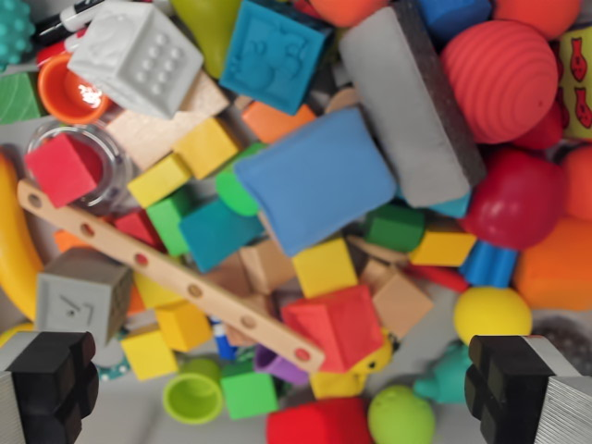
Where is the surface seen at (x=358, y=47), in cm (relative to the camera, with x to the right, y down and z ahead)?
(3.7, -11.6, 31.0)

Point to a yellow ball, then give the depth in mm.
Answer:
(492, 313), 387 mm

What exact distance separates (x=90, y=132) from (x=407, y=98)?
24.9cm

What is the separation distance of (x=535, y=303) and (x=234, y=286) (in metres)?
0.261

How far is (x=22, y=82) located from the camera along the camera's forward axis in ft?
1.159

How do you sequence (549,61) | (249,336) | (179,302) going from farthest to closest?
1. (179,302)
2. (249,336)
3. (549,61)

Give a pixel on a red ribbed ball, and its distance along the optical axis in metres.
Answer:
[499, 79], 0.295 metres

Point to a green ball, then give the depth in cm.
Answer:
(400, 414), 42.4 cm

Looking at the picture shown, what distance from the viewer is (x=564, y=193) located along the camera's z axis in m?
0.353

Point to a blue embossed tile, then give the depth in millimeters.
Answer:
(272, 53), 301 millimeters

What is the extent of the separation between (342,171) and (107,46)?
0.585ft

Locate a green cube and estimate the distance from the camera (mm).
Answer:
(248,393), 442 mm

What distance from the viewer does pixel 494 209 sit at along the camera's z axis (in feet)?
1.131

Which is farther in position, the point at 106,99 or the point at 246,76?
the point at 106,99

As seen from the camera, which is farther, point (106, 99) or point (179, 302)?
point (179, 302)

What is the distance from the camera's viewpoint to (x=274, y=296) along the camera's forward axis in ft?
1.430

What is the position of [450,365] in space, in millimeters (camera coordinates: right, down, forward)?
(133, 128, 423)

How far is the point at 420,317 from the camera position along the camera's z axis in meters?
0.398

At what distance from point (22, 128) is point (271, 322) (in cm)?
26.3

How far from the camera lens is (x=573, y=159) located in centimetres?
36.4

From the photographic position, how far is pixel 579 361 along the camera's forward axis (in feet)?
1.458

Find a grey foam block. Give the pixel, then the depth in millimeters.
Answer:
(407, 101), 305 millimeters

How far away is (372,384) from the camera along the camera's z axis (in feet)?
1.527
